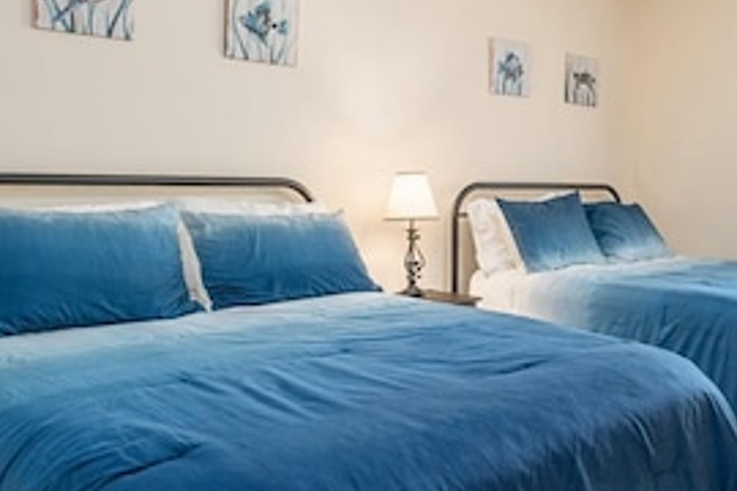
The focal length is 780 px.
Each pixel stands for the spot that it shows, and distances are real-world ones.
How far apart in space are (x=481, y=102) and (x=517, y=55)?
0.41m

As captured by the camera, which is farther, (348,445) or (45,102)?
(45,102)

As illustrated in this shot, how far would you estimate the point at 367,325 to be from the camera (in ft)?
8.00

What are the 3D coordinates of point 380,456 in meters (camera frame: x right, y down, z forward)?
(0.04, 0.36, 1.41)

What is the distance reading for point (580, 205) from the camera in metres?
4.17

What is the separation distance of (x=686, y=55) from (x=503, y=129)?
4.95ft

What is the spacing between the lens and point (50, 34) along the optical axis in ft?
10.1

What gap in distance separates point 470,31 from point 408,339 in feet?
8.34

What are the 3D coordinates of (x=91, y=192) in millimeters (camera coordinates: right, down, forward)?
(-980, -216, 3216)

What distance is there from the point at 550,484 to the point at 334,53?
2663 millimetres

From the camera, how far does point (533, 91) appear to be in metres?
4.59

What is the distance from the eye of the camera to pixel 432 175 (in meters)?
4.20

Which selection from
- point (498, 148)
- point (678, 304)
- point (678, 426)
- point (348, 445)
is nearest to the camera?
point (348, 445)

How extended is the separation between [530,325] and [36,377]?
126 centimetres

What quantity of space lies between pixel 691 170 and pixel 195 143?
10.5 feet

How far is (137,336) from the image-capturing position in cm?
238

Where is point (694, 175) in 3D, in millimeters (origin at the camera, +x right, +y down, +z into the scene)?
(2184, -457, 4850)

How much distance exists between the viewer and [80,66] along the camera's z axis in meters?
3.15

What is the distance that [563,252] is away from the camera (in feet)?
12.7

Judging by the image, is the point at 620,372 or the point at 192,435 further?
the point at 620,372

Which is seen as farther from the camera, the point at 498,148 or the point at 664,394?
the point at 498,148

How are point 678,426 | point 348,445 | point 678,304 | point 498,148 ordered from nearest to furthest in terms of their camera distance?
point 348,445 → point 678,426 → point 678,304 → point 498,148

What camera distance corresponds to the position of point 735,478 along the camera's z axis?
1.88 metres
